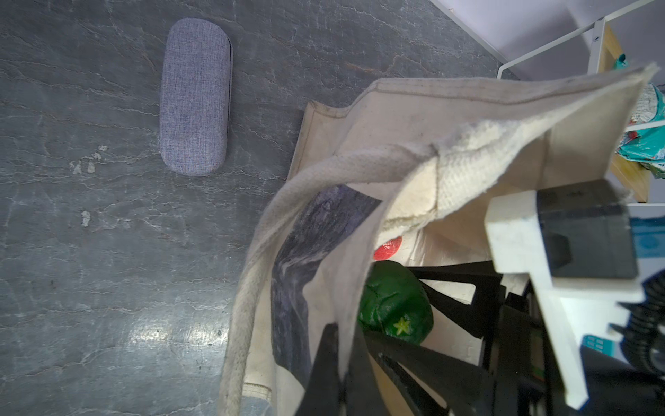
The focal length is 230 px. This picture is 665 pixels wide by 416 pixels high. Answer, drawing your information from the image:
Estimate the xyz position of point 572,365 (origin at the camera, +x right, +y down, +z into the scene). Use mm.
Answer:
(105, 67, 104)

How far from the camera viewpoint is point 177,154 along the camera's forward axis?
0.787 ft

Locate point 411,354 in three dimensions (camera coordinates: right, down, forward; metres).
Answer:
(0.043, 0.080, 0.133)

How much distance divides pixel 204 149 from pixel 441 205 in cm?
24.6

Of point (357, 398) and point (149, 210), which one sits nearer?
point (357, 398)

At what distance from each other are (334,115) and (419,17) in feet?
0.880

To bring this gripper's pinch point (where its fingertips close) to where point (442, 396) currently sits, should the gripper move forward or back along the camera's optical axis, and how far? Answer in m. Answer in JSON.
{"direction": "forward", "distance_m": 0.023}

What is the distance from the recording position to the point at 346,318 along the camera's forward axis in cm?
7.6

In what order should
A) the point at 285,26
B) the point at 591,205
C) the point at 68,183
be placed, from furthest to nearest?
the point at 285,26, the point at 68,183, the point at 591,205

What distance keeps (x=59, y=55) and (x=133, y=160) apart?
0.107 m

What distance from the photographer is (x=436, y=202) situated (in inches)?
3.27

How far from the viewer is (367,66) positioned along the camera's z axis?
0.377m

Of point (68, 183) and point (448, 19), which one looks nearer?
point (68, 183)

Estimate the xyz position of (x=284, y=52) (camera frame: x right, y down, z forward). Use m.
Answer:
(-0.071, -0.196, 0.319)

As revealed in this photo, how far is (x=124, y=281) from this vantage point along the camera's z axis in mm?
245

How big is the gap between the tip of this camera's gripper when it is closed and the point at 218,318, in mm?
248

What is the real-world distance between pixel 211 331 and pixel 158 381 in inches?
2.59

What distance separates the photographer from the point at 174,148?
0.783ft

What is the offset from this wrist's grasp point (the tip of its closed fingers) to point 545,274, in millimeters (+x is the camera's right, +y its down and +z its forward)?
(91, -23, 6)

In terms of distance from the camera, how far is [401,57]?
40.8 centimetres

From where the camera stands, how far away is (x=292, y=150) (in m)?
0.322

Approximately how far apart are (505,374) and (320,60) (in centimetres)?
37.3

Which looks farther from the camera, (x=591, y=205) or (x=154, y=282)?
(x=154, y=282)

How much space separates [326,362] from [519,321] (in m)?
0.127

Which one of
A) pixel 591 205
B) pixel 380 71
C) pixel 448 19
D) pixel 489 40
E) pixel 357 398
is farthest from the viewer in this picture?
pixel 489 40

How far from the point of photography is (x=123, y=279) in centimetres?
24.5

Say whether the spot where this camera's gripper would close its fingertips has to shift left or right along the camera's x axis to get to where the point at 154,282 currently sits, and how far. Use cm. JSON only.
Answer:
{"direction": "left", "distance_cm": 19.9}
